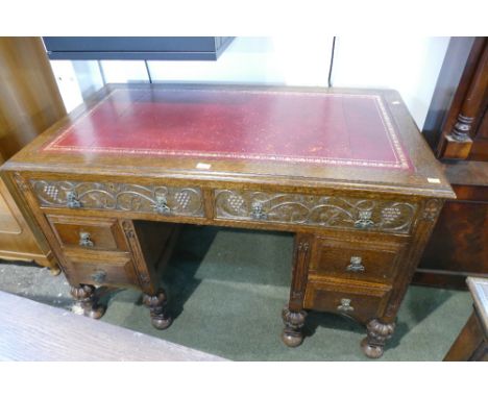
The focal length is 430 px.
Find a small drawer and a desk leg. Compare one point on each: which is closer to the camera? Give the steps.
Small drawer: pixel (357, 257), depth ≈ 138.2 cm
Desk leg: pixel (297, 293), depth ≈ 153.8 cm
Compare the depths: 138.2 < 153.8
Closer to the camera: small drawer
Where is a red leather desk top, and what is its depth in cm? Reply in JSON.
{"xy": [240, 126], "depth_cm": 147.7}
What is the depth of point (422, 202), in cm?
121.9
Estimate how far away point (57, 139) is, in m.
1.445
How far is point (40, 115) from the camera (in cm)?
177.8
